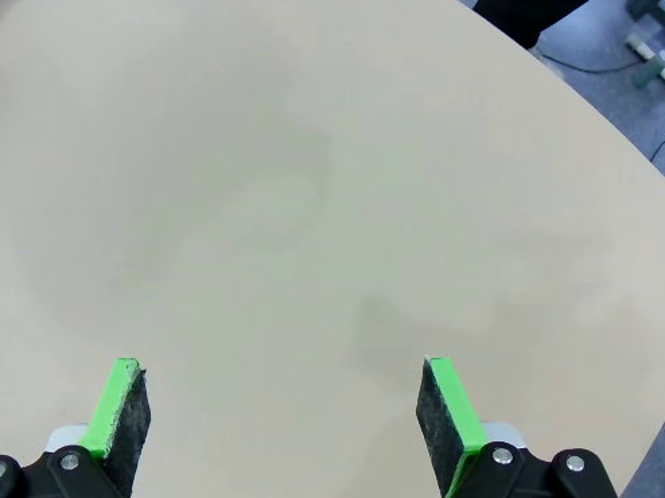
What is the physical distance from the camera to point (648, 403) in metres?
0.339

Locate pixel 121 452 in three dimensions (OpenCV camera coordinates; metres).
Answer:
(-0.050, 0.049, 0.101)

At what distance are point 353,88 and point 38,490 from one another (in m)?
0.347

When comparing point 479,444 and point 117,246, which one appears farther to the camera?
point 117,246

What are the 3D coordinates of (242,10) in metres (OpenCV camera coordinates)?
(-0.074, -0.201, 0.370)

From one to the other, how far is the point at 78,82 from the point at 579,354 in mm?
461

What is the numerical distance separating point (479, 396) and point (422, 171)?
172 mm

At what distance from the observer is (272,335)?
32.8cm

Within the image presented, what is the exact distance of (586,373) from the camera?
0.340 meters

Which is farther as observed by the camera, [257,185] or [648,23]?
[648,23]

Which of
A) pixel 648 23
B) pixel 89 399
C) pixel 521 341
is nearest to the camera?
pixel 89 399

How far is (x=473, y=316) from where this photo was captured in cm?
34.2

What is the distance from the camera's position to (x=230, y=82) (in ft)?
1.185

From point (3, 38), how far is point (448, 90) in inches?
16.18

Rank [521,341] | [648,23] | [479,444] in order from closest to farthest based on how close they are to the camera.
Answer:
1. [479,444]
2. [521,341]
3. [648,23]

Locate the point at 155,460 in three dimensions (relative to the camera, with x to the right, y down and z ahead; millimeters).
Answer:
(-125, 151, 306)

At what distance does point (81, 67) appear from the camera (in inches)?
13.84

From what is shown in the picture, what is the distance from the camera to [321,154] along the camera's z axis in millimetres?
356

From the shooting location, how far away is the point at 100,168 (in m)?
0.335

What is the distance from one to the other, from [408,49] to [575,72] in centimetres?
135.1

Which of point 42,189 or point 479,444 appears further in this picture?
point 42,189

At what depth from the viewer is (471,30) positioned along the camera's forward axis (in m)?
0.391

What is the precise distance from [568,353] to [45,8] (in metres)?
0.548
